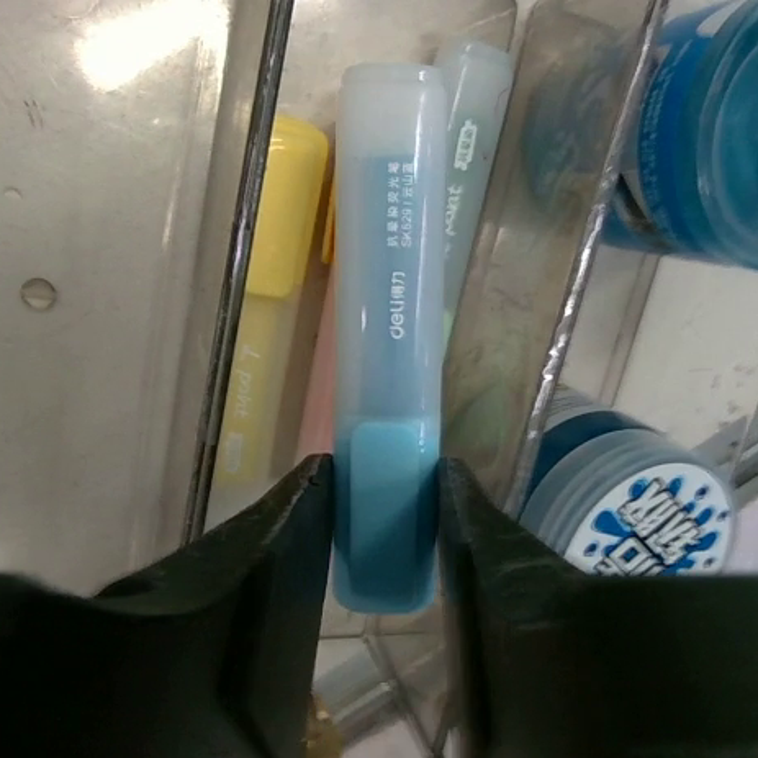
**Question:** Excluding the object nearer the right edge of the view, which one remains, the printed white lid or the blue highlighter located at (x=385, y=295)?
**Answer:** The blue highlighter

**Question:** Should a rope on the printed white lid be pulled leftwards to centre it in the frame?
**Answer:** Yes

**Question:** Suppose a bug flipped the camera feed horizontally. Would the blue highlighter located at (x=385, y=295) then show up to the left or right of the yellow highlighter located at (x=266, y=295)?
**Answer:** Left

